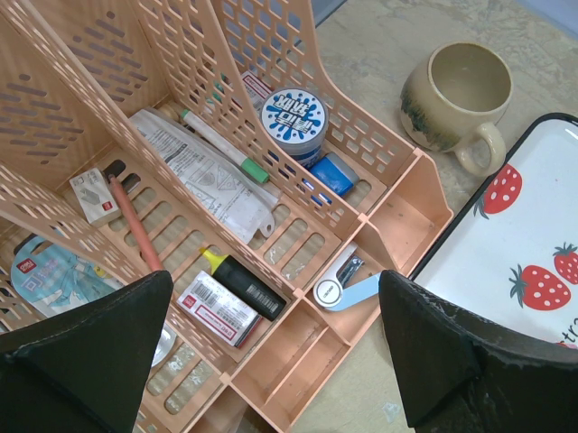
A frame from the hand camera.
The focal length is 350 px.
Please say distance from gripper finger tip until the peach desk organiser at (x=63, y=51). Tell me briefly.
5.8 inches away.
